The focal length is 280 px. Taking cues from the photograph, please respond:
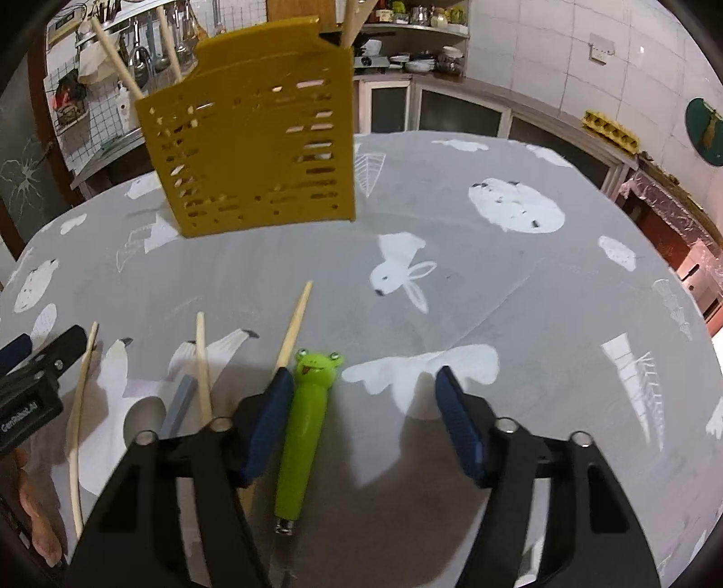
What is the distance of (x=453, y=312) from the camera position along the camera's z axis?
154 mm

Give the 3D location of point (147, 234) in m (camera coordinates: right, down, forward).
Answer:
(-0.208, -0.060, 0.205)

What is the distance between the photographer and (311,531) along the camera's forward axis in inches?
3.28

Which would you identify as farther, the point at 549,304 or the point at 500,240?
the point at 500,240

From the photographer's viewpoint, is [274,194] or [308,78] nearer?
[308,78]

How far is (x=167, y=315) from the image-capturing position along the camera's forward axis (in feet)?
0.497

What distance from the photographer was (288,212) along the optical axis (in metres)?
0.201

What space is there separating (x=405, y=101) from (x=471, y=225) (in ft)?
4.437

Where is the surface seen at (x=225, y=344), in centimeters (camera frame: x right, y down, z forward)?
(-7.6, 2.6, 14.0)

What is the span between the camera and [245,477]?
2.34 inches

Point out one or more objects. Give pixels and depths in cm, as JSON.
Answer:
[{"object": "green frog-handled utensil", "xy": [306, 424], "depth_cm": 10.8}, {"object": "grey utensil handle", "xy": [177, 408], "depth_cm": 11.1}]

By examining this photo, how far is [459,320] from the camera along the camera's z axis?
0.495 ft

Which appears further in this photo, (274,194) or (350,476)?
(274,194)

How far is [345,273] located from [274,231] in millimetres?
72

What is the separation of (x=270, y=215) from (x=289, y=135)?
2.61 inches

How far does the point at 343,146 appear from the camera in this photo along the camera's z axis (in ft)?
0.548

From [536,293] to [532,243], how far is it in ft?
0.190

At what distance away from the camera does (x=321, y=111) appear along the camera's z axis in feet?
0.476
